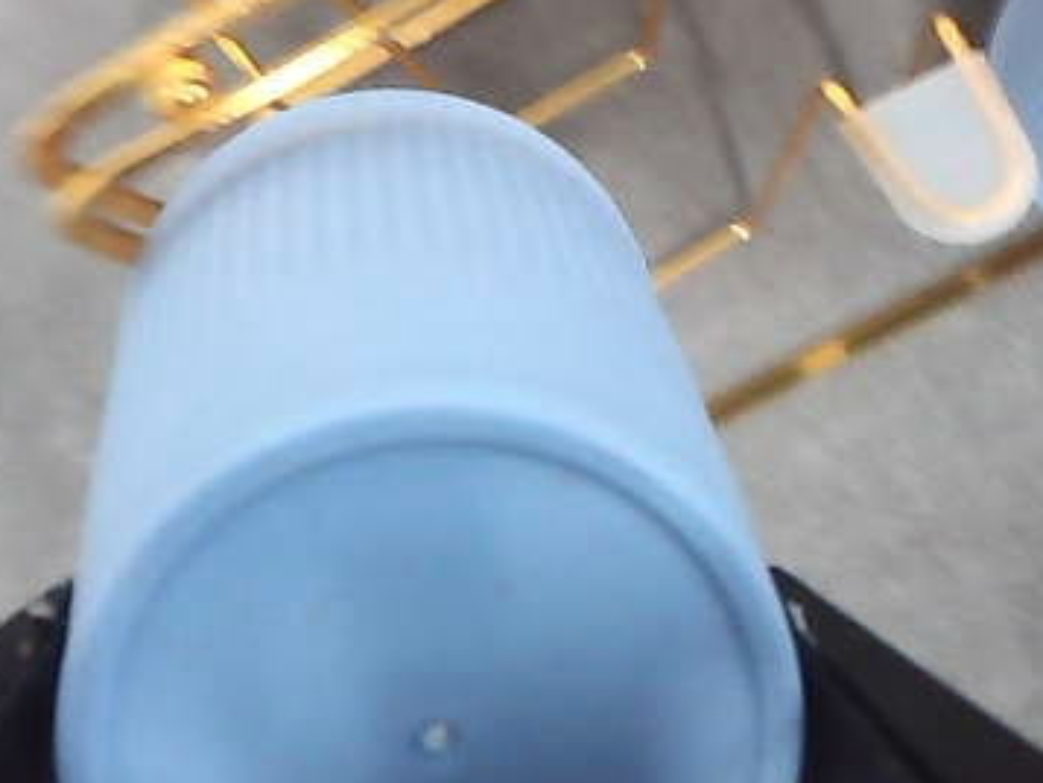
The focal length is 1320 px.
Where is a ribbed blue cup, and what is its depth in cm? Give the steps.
Location: (430, 708)
Endpoints: (86, 544), (752, 544)
Apparent size = 752 - 86 = 666 px
True size ≈ 5.1 cm
Depth = focal length * true size / apparent size = 1320 * 5.1 / 666 = 10.1 cm
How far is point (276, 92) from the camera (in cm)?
17.0
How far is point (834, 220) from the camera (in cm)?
32.5
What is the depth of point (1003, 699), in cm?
30.6
